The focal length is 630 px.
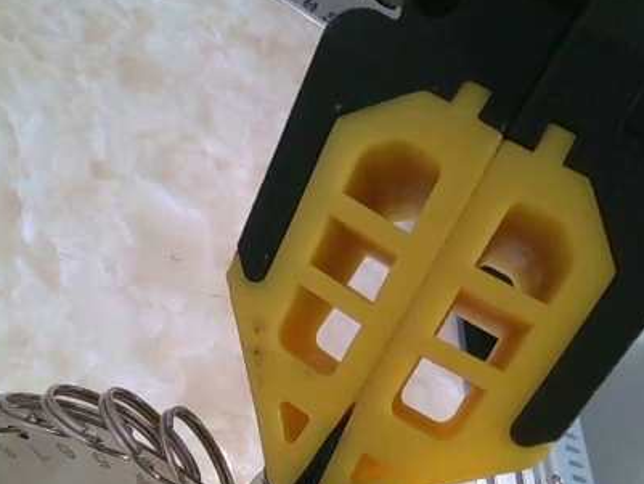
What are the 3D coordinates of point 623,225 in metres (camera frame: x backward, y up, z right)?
(-0.072, 0.002, 0.035)

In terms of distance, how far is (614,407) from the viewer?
51.5 centimetres

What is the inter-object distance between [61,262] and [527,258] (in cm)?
25.5

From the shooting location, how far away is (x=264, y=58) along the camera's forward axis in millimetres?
476

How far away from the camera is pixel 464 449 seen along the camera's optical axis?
0.08 metres

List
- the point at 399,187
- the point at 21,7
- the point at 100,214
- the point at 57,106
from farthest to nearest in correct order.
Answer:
the point at 21,7 → the point at 57,106 → the point at 100,214 → the point at 399,187

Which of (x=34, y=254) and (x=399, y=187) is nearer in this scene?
(x=399, y=187)

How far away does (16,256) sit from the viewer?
0.28 meters

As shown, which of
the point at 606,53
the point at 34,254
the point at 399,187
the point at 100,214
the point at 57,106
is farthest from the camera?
the point at 57,106

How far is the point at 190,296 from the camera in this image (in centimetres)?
32.4

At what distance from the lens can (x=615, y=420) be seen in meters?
0.51

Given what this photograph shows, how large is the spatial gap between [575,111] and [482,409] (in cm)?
3.8

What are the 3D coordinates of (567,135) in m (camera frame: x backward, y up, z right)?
(-0.073, 0.012, 0.028)

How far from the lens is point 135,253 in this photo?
319mm

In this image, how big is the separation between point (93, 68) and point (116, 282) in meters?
0.14

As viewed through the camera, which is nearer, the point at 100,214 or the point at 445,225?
the point at 445,225

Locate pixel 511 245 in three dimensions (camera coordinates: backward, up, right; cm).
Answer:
(-8.3, 0.0, 2.5)

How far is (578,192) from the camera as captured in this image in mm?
73

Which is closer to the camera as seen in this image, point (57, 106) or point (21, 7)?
point (57, 106)

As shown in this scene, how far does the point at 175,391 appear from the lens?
0.953 ft

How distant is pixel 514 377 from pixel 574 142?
3.0cm
